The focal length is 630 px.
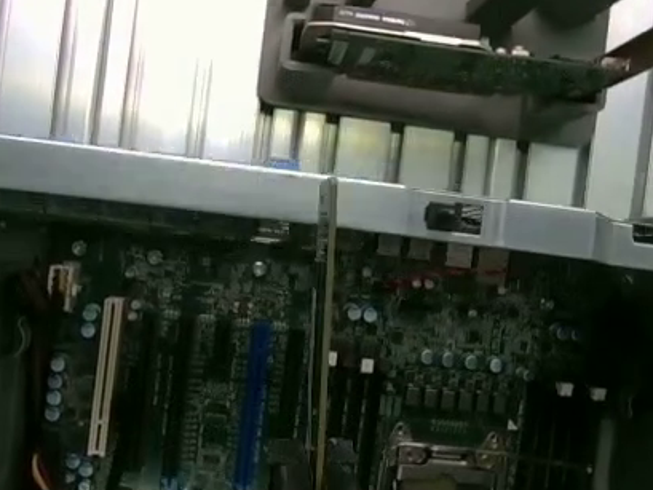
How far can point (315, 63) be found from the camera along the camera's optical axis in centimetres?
33.6

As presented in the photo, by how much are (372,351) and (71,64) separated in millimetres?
237

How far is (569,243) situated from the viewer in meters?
0.22

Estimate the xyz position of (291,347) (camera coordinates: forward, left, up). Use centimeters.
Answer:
(35.1, 2.0, -5.7)

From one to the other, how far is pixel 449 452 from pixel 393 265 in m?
0.11

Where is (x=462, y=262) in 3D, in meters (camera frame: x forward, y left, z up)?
(0.342, -0.072, -0.010)

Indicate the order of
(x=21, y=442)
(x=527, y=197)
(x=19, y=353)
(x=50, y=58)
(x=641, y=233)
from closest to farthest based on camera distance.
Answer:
(x=641, y=233), (x=19, y=353), (x=21, y=442), (x=50, y=58), (x=527, y=197)

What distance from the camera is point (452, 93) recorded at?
384 mm

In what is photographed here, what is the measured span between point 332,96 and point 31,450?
261 millimetres

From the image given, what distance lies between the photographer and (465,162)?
15.40 inches

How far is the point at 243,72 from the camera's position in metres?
0.37

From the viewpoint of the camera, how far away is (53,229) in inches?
13.22

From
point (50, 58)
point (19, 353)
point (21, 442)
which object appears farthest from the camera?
point (50, 58)

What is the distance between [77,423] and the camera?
333 millimetres

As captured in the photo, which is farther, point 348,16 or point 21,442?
point 21,442

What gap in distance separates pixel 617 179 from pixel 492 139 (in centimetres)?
8.3

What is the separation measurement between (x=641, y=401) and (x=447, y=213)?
0.22m

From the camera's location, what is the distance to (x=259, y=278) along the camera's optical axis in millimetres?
353

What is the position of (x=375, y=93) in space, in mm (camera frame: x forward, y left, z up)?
(376, -28, 89)

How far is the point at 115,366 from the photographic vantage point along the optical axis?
330 millimetres

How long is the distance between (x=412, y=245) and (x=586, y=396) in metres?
0.14

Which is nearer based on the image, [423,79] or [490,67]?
[490,67]

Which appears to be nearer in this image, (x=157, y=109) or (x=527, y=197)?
(x=157, y=109)
